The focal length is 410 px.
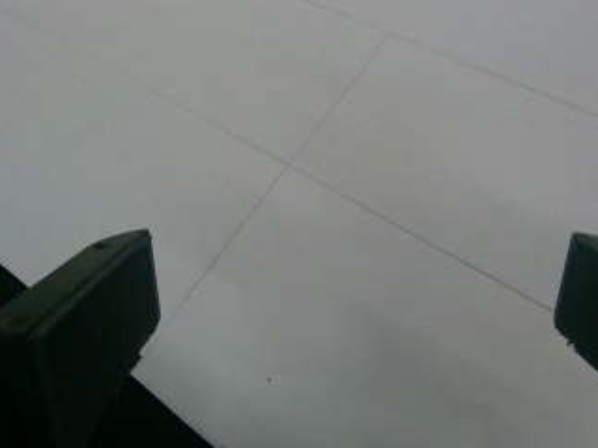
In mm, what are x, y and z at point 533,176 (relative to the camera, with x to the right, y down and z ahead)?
(101, -21, 171)

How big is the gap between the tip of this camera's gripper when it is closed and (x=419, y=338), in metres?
0.06

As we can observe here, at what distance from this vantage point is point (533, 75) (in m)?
0.19

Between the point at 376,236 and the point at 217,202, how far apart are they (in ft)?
0.24

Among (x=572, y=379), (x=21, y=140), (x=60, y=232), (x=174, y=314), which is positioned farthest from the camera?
(x=21, y=140)

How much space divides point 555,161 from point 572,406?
0.324ft

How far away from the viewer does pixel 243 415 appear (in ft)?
0.50

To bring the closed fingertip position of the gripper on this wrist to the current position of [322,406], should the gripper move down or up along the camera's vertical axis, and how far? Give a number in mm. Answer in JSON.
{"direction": "down", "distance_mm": 61}

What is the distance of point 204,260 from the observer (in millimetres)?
178

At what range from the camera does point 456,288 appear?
6.22 inches

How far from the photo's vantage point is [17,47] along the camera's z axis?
0.24 metres

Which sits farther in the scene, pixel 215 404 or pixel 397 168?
pixel 397 168

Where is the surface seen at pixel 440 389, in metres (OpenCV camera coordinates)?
(0.052, 0.060, 0.146)

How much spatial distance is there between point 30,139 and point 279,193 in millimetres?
137

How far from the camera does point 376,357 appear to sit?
0.15m

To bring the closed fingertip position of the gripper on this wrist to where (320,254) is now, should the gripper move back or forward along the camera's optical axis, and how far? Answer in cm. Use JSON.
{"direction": "forward", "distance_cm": 5.9}

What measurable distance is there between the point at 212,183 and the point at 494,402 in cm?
14.6

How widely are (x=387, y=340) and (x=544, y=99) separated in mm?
134

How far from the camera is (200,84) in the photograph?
21.4cm

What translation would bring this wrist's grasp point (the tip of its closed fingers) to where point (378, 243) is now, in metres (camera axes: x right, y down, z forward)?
(0.020, 0.002, 0.057)

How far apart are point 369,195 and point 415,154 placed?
1.16 inches

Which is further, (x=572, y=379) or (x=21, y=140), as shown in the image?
(x=21, y=140)

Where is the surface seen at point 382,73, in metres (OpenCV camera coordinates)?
(0.042, -0.075, 0.201)

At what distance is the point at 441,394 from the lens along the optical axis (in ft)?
0.48

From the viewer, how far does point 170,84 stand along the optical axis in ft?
0.71

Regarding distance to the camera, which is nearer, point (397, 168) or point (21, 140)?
point (397, 168)

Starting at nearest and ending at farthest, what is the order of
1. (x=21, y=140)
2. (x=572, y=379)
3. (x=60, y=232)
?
1. (x=572, y=379)
2. (x=60, y=232)
3. (x=21, y=140)
